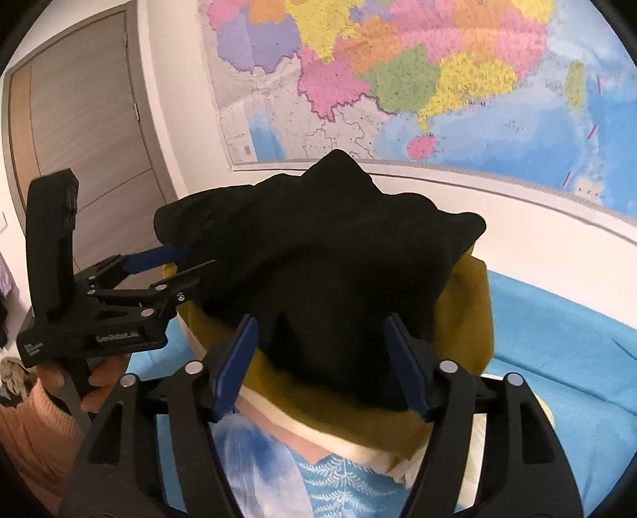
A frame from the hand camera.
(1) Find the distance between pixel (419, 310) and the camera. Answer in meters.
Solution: roughly 0.123 m
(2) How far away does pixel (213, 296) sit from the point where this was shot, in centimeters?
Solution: roughly 17.2 cm
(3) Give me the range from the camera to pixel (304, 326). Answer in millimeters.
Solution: roughly 132 mm
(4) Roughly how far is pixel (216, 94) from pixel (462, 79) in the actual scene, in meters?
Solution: roughly 0.539 m
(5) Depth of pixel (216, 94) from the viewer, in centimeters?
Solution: roughly 45.9 cm
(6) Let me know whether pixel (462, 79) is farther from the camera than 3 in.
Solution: yes
